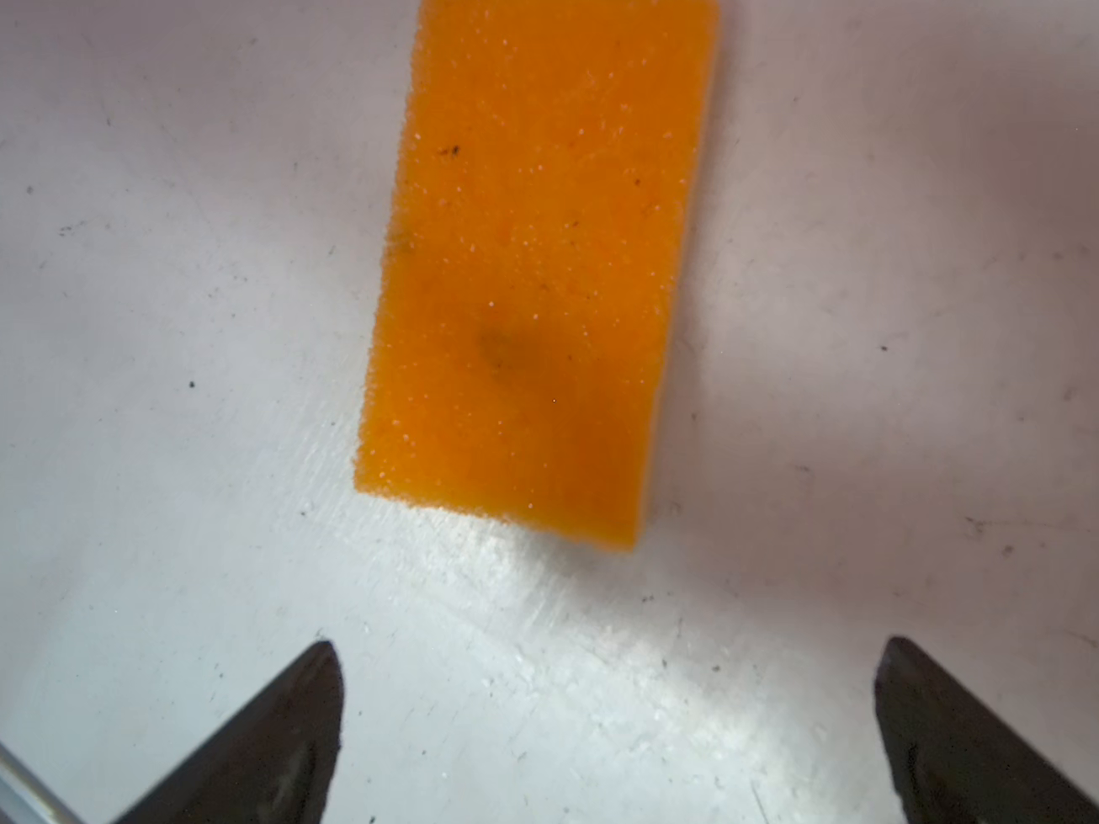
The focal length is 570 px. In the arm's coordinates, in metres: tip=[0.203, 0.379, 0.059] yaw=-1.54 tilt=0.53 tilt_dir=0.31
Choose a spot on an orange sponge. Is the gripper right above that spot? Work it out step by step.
Orange sponge: at (562, 67)
Spot straight below the gripper: (626, 570)
Error right in the image ≈ -0.012 m
Error up in the image ≈ 0.111 m
Image right, in the arm's axes = (cos(yaw), sin(yaw)) = (cos(-1.54), sin(-1.54)) = (0.031, -1.000)
Image up, in the arm's axes = (-sin(yaw), cos(yaw)) = (1.000, 0.031)
Move = error right · image right + error up · image up = -0.012 · (0.031, -1.000) + 0.111 · (1.000, 0.031) = (0.111, 0.015) m
Target = tip + move = (0.203, 0.379) + (0.111, 0.015) = (0.314, 0.394) m
Length of the move = √(0.111² + 0.015²) = 0.112 m
Lined up (within 0.02 m)? 0.112 ≥ 0.02, so no
